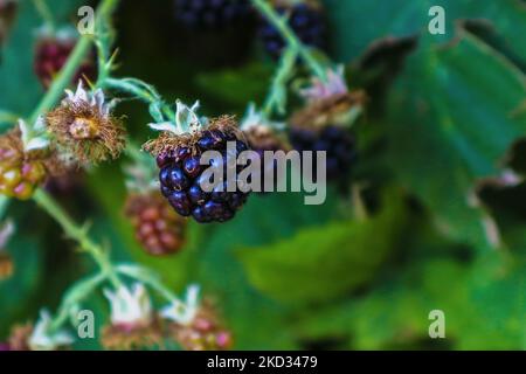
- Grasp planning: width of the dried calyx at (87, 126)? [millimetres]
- 14 millimetres
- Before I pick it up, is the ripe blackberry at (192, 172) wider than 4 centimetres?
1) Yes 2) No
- 2)
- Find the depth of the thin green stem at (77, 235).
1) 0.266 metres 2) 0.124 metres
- 1)
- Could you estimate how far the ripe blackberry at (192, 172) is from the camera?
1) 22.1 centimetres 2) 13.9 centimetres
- 1)
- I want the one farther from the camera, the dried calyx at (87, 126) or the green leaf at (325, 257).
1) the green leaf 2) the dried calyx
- 1)
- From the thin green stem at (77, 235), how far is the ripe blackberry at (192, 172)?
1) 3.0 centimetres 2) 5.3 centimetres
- 2)
